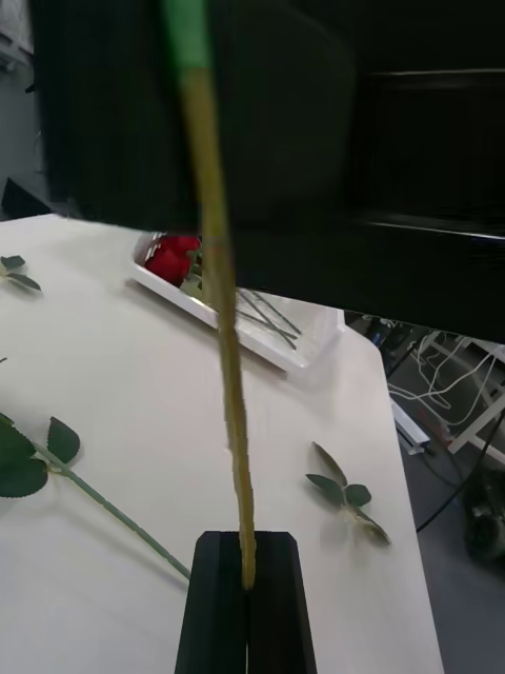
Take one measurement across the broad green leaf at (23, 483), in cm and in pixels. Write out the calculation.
Real span ≈ 2.6 cm
Opposite edges: (23, 461), (23, 496)
Apparent span = 496 - 461 = 35 px
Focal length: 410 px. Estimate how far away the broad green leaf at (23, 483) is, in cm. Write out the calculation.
Depth = focal length · real span / apparent span = 410 · 2.6 / 35 = 30.5 cm
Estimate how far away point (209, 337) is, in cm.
65.7
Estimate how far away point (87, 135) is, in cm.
6.0
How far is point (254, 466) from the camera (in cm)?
47.5
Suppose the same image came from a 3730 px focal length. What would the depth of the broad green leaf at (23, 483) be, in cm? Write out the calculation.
Depth = focal length · real span / apparent span = 3730 · 2.6 / 35 = 277.1 cm
